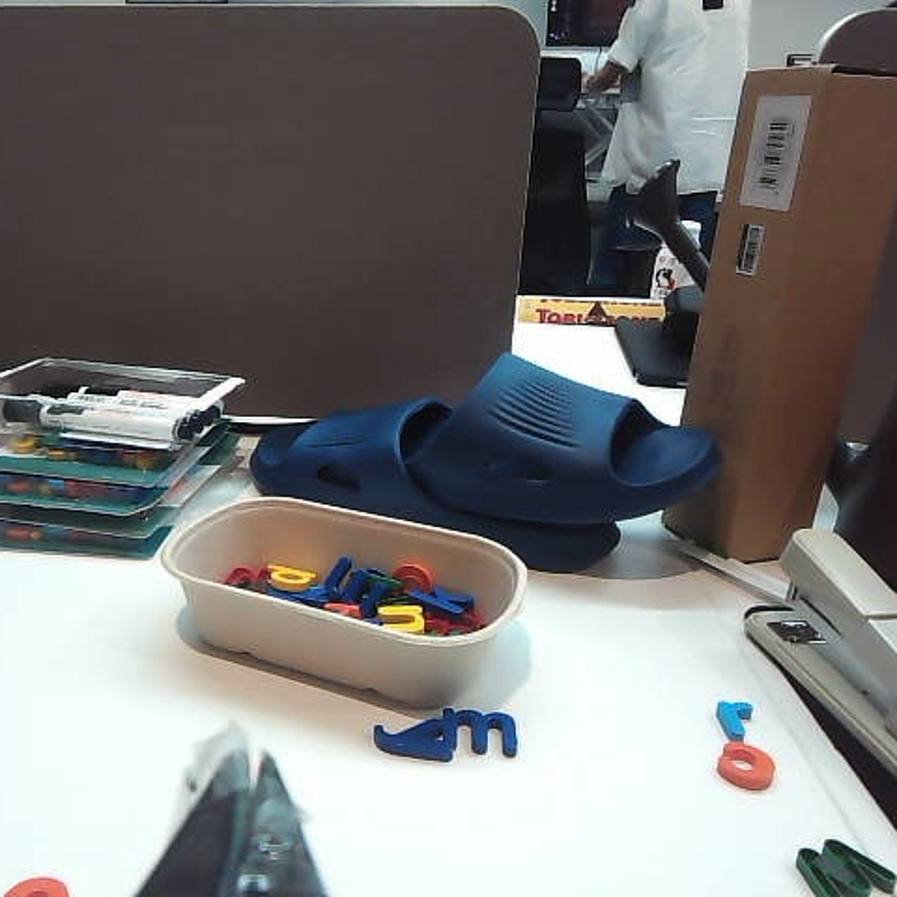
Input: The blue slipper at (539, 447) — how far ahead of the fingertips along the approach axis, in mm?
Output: 382 mm
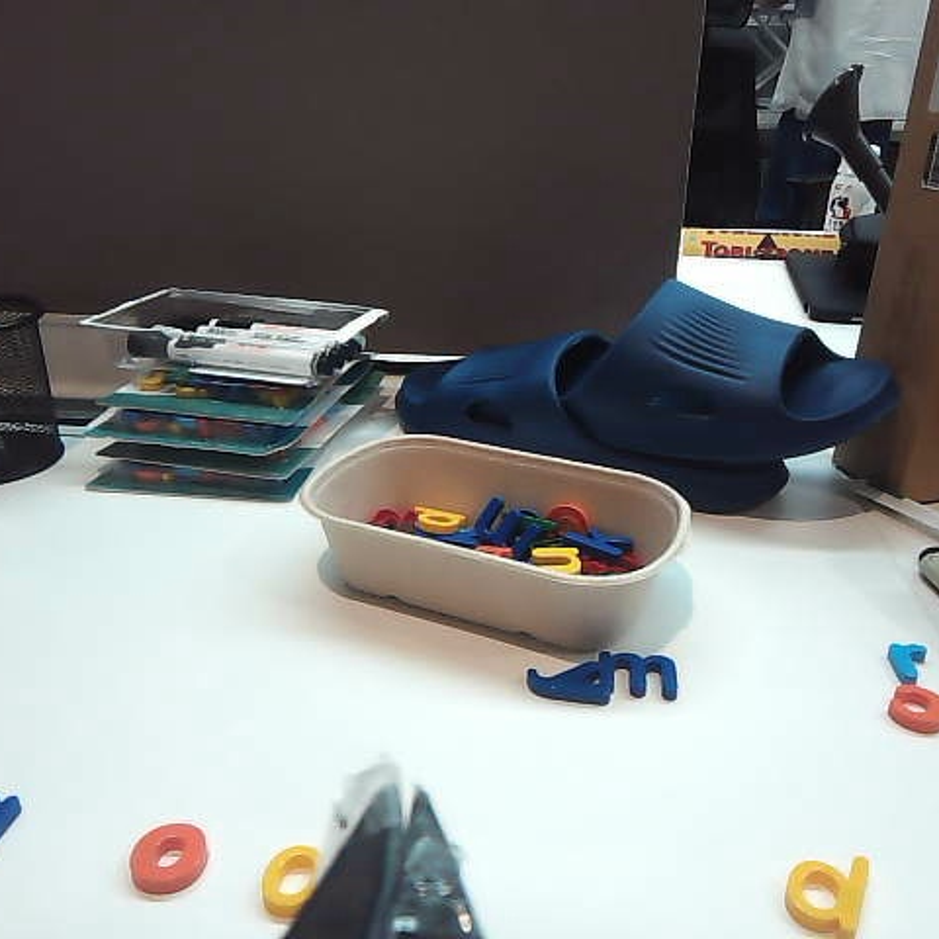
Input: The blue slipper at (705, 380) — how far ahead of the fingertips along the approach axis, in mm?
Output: 397 mm
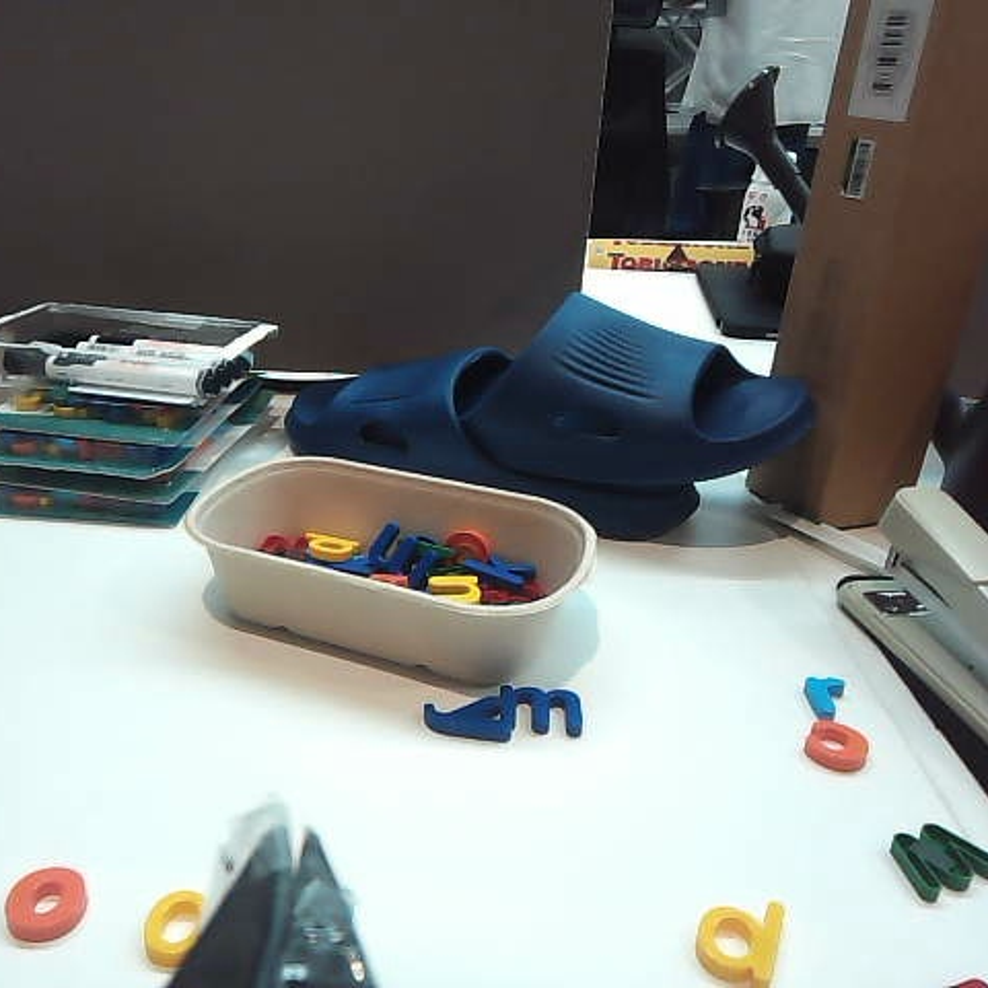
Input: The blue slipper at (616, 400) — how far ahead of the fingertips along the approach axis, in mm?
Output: 395 mm
